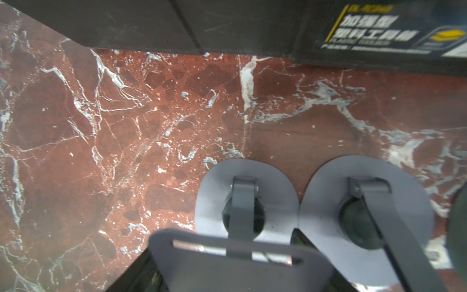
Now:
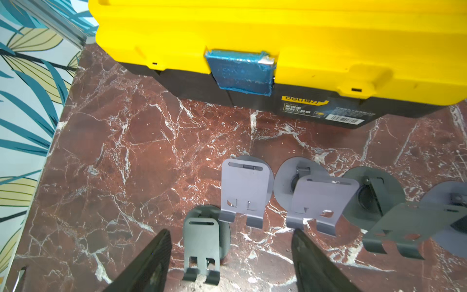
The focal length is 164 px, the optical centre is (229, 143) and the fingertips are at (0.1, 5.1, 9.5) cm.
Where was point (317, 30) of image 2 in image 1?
out of view
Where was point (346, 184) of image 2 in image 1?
out of view
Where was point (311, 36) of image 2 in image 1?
out of view
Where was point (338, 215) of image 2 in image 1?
out of view
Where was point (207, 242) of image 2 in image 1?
out of view
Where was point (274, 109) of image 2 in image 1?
[297, 48]
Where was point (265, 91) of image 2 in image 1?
out of view
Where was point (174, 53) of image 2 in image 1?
out of view
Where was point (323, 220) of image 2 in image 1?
out of view
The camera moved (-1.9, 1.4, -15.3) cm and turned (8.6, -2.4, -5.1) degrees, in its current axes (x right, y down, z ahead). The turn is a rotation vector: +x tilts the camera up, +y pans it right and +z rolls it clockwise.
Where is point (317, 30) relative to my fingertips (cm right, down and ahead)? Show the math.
Match in image 1: out of view, so can't triangulate
Depth by eye ≈ 11.7 cm
Right of the camera ≈ 6.3 cm
Down from the camera ≈ -7.5 cm
From the fingertips = (right, down, depth) - fingertips = (6.3, -7.5, 11.7) - (0.1, 5.1, 9.5) = (6.2, -12.6, 2.2) cm
Would the fingertips close on that exact spot? no
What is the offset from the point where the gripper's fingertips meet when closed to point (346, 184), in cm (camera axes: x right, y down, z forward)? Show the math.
Match in image 1: out of view, so can't triangulate
Depth by eye ≈ 16.4 cm
Right of the camera ≈ 11.7 cm
Down from the camera ≈ 3.8 cm
From the fingertips = (right, down, depth) - fingertips = (11.7, 3.8, 16.4) - (0.1, 5.1, 9.5) = (11.6, -1.3, 6.9) cm
Would the fingertips close on that exact spot? no
